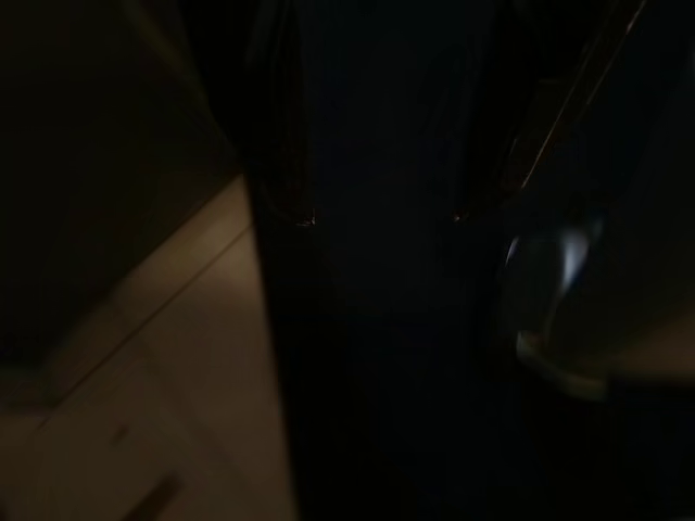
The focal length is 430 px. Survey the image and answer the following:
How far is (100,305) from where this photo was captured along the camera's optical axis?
0.763 meters

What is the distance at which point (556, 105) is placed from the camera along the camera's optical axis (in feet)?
0.216

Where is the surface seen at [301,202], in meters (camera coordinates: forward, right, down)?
(0.087, -0.010, -0.013)

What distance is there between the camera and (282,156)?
0.262ft

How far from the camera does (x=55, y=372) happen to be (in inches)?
30.35

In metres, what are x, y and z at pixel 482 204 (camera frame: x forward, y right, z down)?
(0.092, 0.029, -0.014)

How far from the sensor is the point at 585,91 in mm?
65

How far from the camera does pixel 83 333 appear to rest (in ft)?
2.514

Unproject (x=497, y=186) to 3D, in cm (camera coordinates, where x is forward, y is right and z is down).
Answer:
(8.5, 2.9, -1.6)

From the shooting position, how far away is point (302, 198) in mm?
86

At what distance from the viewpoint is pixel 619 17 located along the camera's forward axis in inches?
2.24

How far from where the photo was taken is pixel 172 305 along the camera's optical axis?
700 millimetres
